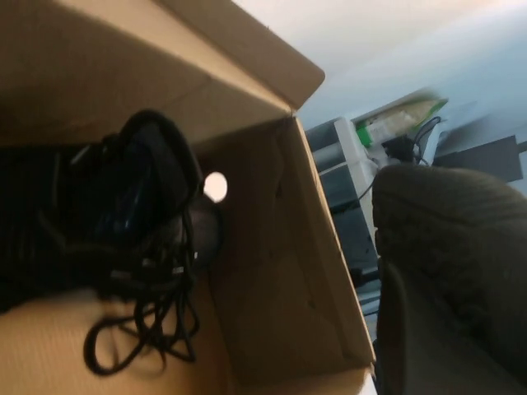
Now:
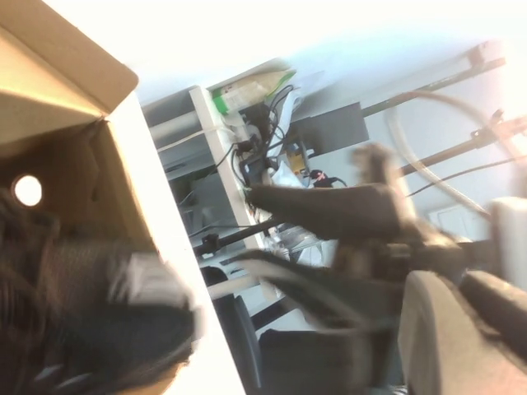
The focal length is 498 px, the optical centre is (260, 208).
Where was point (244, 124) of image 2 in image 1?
[387, 157]
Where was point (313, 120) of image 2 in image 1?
[459, 155]
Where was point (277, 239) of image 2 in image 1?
hidden
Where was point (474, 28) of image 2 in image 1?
out of view
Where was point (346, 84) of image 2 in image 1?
[499, 116]
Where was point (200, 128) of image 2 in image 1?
[343, 160]
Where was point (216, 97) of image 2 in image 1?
[360, 129]
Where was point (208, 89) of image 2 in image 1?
[353, 121]
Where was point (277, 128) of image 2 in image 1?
[421, 161]
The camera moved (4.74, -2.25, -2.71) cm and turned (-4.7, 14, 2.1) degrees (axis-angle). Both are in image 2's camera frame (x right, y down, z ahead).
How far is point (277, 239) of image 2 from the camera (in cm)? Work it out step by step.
In image 1: hidden, so can't triangulate
Depth by eye ≈ 136.3 cm
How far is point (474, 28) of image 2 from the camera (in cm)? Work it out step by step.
In image 1: out of view, so can't triangulate
Depth by eye ≈ 177.8 cm
